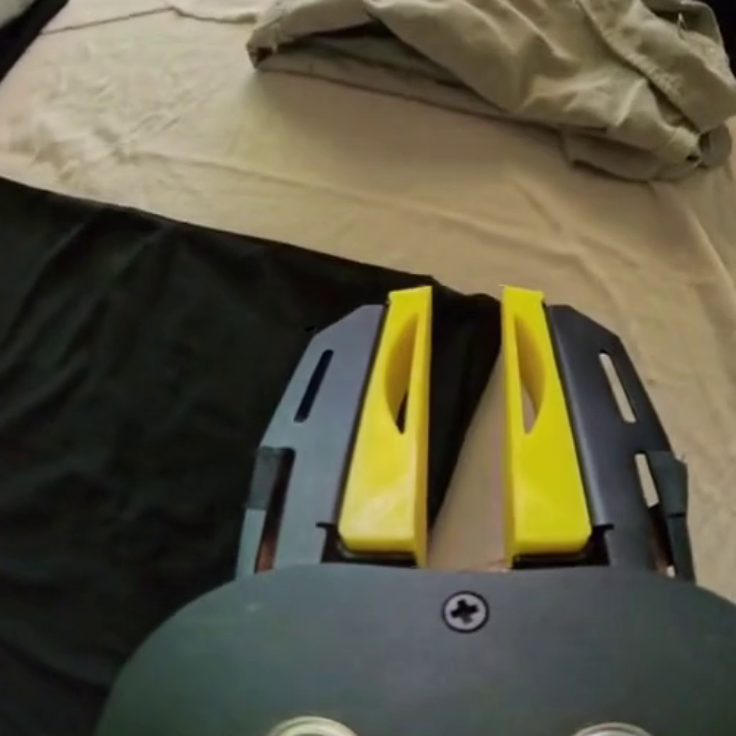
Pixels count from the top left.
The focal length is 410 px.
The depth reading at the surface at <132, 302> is 25cm.
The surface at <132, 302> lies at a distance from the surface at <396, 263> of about 17cm.
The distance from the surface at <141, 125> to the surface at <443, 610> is 38cm.
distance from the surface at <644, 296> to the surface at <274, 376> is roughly 24cm
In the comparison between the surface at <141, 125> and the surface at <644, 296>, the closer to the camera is the surface at <644, 296>.
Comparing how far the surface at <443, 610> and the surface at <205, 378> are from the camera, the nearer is the surface at <443, 610>.
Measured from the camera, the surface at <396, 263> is 24cm away.
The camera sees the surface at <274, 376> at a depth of 23cm.
